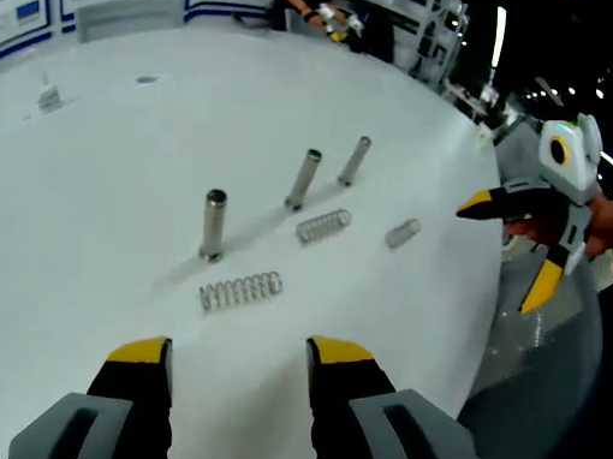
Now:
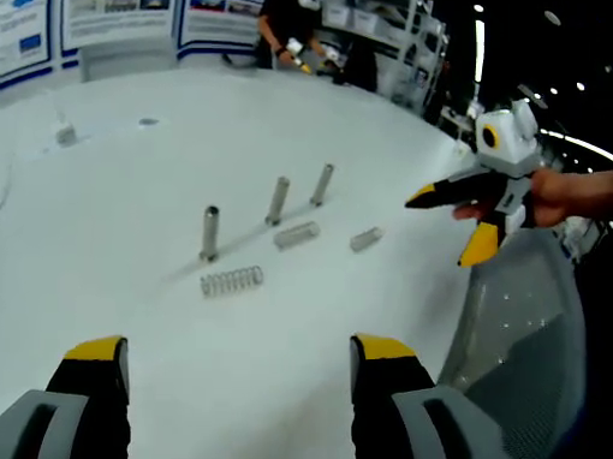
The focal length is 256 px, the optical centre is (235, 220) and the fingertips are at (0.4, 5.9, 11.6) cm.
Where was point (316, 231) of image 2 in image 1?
[347, 220]
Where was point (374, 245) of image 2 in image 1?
[410, 241]
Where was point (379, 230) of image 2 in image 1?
[416, 222]
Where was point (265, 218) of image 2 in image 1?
[284, 200]
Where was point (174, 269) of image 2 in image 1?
[166, 272]
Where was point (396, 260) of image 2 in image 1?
[434, 262]
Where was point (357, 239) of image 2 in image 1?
[394, 234]
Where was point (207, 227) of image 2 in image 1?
[209, 218]
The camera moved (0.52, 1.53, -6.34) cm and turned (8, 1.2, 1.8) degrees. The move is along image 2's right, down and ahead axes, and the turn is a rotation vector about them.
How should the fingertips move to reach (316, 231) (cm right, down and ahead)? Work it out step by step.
Same point in image 1: (347, 220)
Lens distortion: too large to triangulate
Depth ≈ 27.7 cm
Right of the camera ≈ 9.2 cm
Down from the camera ≈ 1.2 cm
Offset = (right, down, depth) - fingertips = (9.2, 1.2, 27.7) - (0.4, 5.9, 11.6) = (8.8, -4.7, 16.1) cm
Is that point where the fingertips would close? no
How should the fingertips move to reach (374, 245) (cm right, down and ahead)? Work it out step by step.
Same point in image 1: (410, 241)
Lens distortion: too large to triangulate
Depth ≈ 28.0 cm
Right of the camera ≈ 17.1 cm
Down from the camera ≈ 3.0 cm
Offset = (right, down, depth) - fingertips = (17.1, 3.0, 28.0) - (0.4, 5.9, 11.6) = (16.7, -2.9, 16.4) cm
Is that point where the fingertips would close? no
